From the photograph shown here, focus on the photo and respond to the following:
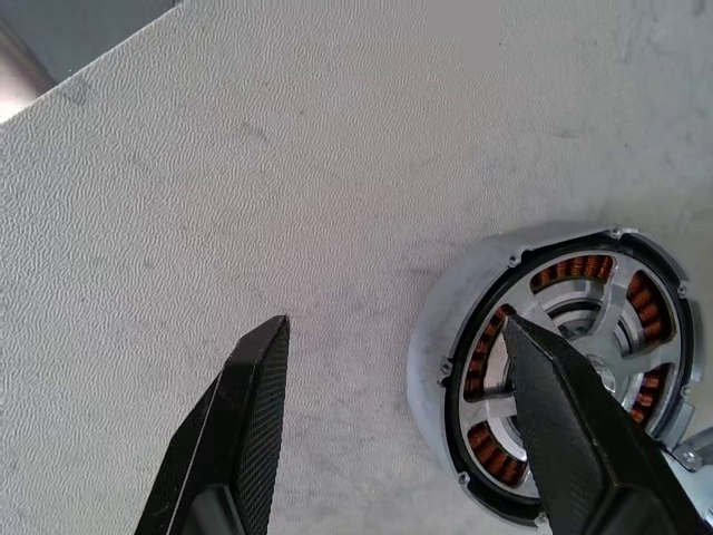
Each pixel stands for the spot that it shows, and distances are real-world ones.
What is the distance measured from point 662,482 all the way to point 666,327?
0.300 feet

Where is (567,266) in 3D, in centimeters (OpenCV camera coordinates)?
(6.2, 0.0, 12.6)

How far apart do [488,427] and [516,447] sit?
0.011 meters

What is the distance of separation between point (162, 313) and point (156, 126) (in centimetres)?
4.8

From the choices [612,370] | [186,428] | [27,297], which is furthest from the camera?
[612,370]

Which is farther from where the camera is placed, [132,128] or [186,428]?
[132,128]

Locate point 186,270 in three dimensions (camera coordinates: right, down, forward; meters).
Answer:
(-0.043, 0.001, 0.116)

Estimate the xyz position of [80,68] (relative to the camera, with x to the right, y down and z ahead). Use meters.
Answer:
(-0.067, -0.049, 0.109)

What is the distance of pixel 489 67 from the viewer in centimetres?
13.7

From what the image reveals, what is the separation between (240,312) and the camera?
123mm

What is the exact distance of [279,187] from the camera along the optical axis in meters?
0.121

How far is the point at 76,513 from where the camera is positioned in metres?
0.116

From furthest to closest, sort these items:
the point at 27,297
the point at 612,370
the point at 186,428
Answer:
the point at 612,370 > the point at 27,297 > the point at 186,428

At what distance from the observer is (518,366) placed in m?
0.100

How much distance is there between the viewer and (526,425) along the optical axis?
0.093 m

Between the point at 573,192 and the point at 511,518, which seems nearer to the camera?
the point at 511,518

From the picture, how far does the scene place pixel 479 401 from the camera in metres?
0.122

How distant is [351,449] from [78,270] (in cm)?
9.5

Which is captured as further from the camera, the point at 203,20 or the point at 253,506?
the point at 203,20

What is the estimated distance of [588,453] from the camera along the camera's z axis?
0.066 metres

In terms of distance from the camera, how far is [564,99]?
0.144 meters

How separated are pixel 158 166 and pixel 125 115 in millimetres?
14

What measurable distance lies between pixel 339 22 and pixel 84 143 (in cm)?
7.3
